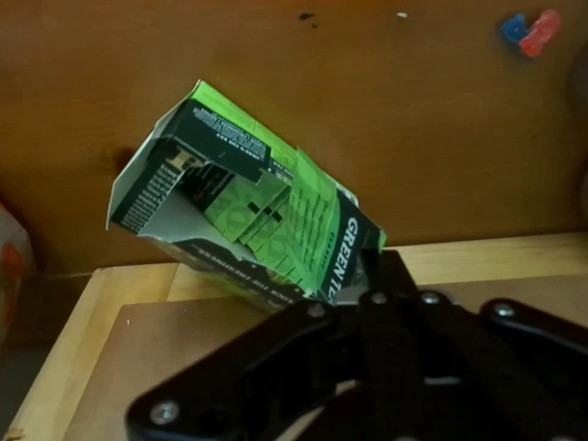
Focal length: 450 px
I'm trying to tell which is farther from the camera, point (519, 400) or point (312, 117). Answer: point (312, 117)
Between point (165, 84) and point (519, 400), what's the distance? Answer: around 27.0 cm
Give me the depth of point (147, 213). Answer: around 26.4 cm
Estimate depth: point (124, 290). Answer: around 35.2 cm
